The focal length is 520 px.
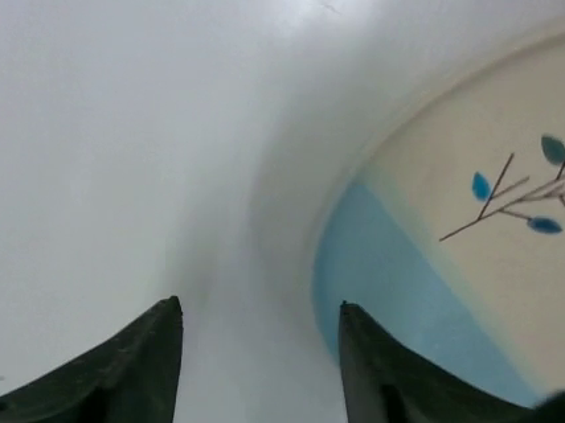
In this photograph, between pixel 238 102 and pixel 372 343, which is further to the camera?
pixel 238 102

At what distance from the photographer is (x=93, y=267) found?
25.7 cm

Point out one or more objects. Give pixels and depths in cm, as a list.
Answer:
- plate (547, 235): 23.0 cm

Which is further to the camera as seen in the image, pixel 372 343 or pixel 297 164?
pixel 297 164

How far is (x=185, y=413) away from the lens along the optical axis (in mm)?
279

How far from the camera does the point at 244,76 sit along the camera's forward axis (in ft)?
0.73

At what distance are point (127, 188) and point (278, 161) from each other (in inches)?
2.82

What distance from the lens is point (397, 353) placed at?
0.326ft

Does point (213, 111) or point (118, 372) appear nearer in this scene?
point (118, 372)

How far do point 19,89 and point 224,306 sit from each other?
13.6 centimetres

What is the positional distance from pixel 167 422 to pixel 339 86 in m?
0.15

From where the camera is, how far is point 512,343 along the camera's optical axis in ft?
0.80

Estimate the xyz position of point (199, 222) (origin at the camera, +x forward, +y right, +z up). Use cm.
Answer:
(24.5, -3.9, -0.6)

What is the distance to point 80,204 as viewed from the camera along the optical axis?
0.25m

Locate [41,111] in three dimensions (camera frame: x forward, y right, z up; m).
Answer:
(0.235, -0.108, 0.044)

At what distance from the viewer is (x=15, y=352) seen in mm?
276

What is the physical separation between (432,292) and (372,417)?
16.2 centimetres

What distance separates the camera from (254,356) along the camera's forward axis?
26.5 centimetres
